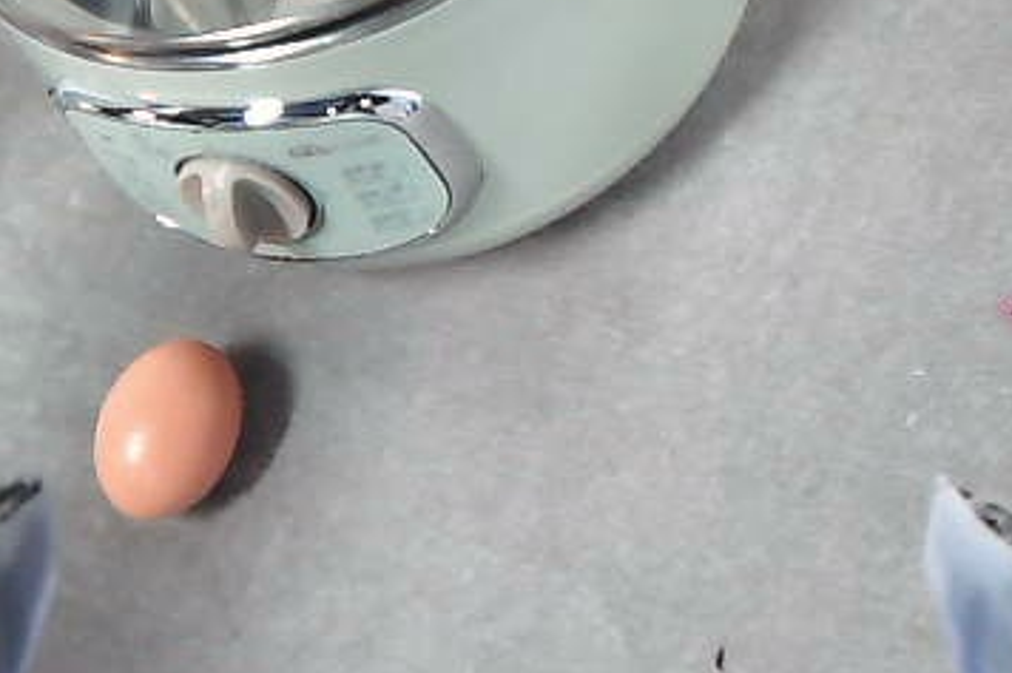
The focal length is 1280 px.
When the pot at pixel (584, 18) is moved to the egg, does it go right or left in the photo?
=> left
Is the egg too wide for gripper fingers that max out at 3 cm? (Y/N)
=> Y
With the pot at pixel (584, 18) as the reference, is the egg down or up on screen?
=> down
